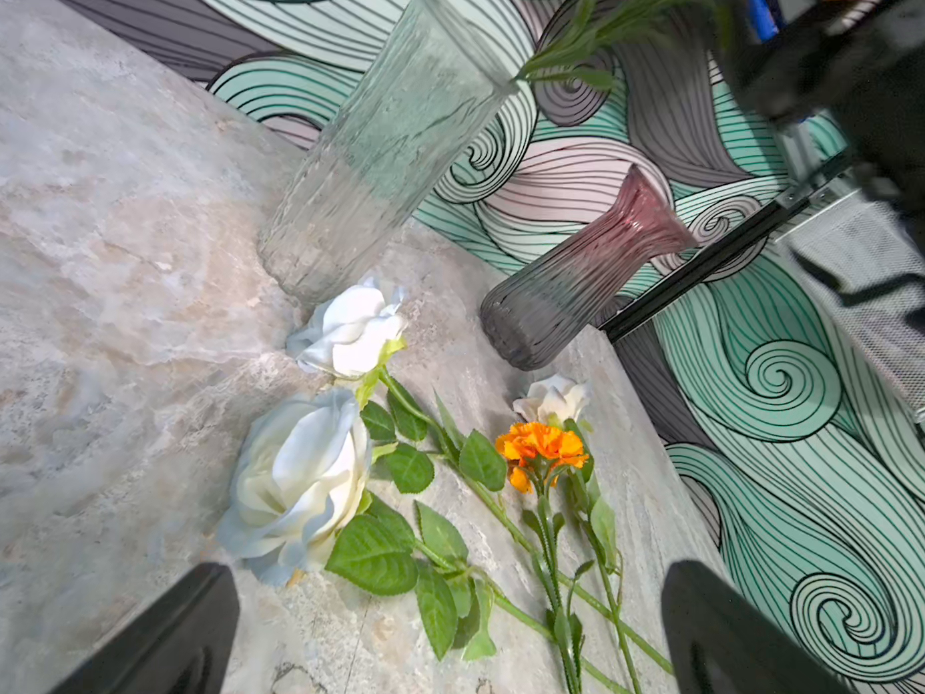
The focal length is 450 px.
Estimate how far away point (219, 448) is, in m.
0.233
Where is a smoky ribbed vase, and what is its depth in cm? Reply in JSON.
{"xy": [436, 86], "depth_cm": 25.2}
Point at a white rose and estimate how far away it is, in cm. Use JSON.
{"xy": [298, 484], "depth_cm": 19.5}
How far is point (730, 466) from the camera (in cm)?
70.6
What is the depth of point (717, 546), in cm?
68.8
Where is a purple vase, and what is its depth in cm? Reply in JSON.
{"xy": [543, 303], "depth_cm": 48.0}
